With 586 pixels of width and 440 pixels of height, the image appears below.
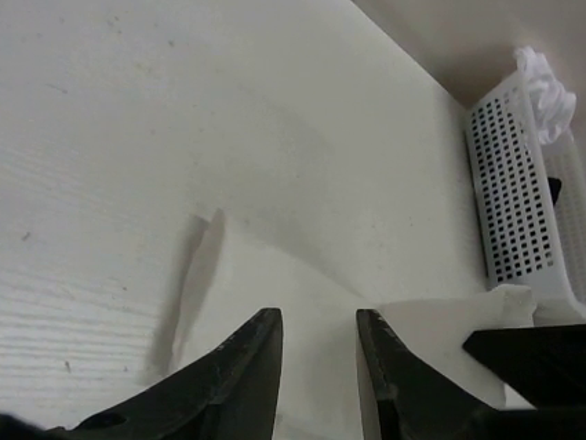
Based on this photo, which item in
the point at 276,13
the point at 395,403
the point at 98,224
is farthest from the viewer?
the point at 276,13

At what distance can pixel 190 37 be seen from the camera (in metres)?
0.394

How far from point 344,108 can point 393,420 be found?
474 mm

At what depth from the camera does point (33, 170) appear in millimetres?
278

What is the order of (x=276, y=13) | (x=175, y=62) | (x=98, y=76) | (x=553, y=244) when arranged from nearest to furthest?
1. (x=98, y=76)
2. (x=175, y=62)
3. (x=276, y=13)
4. (x=553, y=244)

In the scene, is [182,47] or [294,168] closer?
[182,47]

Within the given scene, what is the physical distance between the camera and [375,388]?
0.086 m

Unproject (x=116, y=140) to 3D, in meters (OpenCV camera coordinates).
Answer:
(-0.101, -0.045, 0.321)

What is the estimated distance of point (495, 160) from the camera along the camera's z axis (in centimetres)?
69.0

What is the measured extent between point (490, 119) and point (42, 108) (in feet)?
1.922

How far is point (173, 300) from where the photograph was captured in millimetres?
314

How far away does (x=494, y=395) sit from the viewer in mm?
291

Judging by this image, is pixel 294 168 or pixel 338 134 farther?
pixel 338 134

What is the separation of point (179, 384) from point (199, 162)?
0.928 feet

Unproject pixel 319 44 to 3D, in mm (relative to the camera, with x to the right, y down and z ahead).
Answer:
(26, -166, 525)

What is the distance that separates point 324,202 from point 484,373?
0.207 m

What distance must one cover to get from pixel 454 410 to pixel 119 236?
258mm

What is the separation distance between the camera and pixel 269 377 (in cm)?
12.8

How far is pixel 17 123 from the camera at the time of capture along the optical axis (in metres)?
0.280

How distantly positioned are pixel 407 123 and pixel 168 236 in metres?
0.380

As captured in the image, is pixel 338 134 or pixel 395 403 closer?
pixel 395 403

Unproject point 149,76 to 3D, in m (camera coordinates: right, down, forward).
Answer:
(-0.090, -0.090, 0.354)

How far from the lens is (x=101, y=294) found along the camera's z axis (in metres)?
0.283
